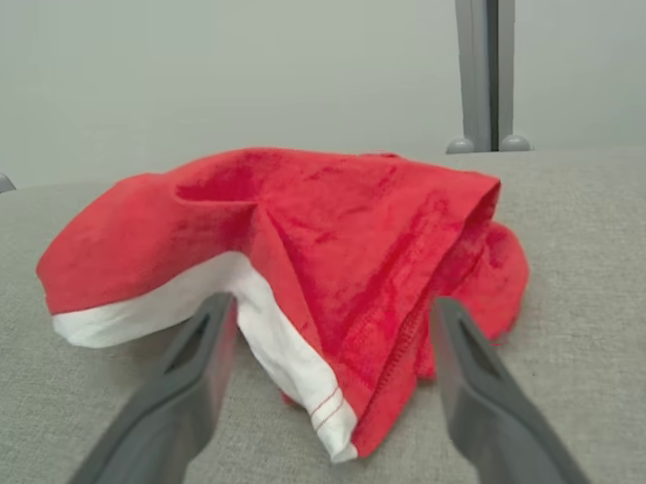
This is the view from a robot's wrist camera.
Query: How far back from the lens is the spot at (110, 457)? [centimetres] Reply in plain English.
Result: The depth of the spot at (110, 457) is 6.7 cm.
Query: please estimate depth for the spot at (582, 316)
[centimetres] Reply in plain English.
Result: The camera is separated from the spot at (582, 316) by 21.9 cm.
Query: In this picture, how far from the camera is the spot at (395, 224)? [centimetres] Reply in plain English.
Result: Seen from the camera, the spot at (395, 224) lies at a depth of 21.6 cm.
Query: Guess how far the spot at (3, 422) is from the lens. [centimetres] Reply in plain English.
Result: The spot at (3, 422) appears at a camera distance of 25.1 cm.
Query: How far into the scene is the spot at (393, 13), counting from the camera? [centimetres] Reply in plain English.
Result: The image puts the spot at (393, 13) at a depth of 62.5 cm.
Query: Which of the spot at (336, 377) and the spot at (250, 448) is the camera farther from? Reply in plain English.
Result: Checking the spot at (336, 377) against the spot at (250, 448), the farther from the camera turns out to be the spot at (250, 448).
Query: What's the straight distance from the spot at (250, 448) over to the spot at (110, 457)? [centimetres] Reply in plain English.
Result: The 3D distance between the spot at (250, 448) and the spot at (110, 457) comes to 14.7 cm.
